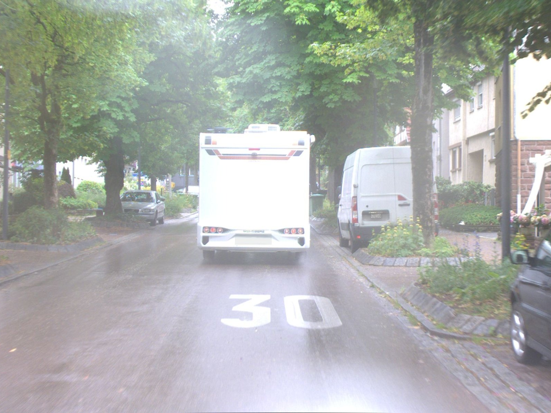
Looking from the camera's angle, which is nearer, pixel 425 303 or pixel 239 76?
pixel 425 303

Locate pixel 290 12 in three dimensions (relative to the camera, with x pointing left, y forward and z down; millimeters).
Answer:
(-474, 37449, -6120)

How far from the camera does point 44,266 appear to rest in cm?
2237

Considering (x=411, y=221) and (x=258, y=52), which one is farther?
(x=258, y=52)

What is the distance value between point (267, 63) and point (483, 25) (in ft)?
86.9

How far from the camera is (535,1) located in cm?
1017

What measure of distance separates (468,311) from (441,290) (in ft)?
6.63

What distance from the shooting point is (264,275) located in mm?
23004

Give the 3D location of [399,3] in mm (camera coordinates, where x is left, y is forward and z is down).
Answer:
(-1496, 14239, -2434)

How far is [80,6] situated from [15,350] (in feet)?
34.0

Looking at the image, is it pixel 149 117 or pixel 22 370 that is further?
pixel 149 117

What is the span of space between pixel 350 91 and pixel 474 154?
79.9 feet

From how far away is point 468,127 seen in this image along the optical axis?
199ft

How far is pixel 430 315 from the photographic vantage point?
1397 cm

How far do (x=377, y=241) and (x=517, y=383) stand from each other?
1854 cm

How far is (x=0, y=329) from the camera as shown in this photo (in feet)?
42.0

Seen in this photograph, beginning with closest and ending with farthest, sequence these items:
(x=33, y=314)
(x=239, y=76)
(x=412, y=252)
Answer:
(x=33, y=314) < (x=412, y=252) < (x=239, y=76)

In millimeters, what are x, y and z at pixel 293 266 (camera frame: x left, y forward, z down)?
(-347, 22985, 1165)

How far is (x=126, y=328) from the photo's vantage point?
13.1 m

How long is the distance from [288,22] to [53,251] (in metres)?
13.8

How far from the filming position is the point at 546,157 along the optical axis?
102 feet

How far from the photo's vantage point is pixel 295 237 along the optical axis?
22.9 m

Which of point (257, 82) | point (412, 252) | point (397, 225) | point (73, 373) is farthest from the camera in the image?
point (257, 82)
